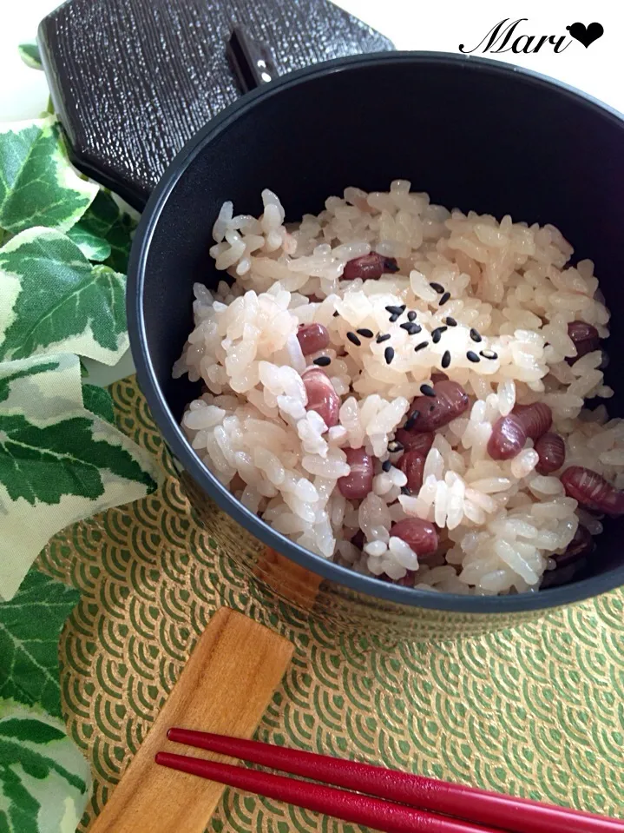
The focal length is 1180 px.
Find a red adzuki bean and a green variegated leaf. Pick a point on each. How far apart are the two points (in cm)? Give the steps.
Red adzuki bean: at (569, 559), depth ≈ 23.4 cm
Green variegated leaf: at (108, 229), depth ≈ 28.0 cm
Gap across the image ≈ 12.3 cm
Depth gap = 28.0 - 23.4 = 4.6 cm
Straight-line distance = sqrt(gap across the image^2 + depth gap^2) = sqrt(12.3^2 + 4.6^2) = 13.1 cm
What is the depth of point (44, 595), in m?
0.24
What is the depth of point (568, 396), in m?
0.24
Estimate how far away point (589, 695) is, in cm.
24.3
